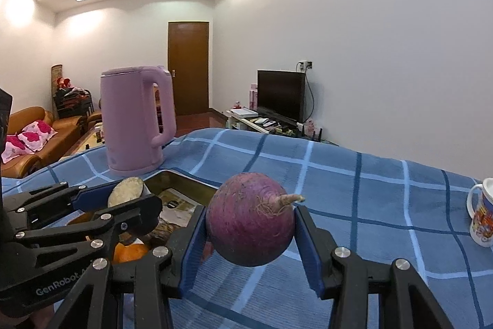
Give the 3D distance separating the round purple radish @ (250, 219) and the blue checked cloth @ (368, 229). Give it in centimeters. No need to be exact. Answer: 26 cm
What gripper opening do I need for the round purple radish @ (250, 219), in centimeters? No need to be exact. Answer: 5 cm
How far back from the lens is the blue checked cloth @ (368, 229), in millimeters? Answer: 268 mm
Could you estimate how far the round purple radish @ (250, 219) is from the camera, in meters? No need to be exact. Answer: 0.09 m
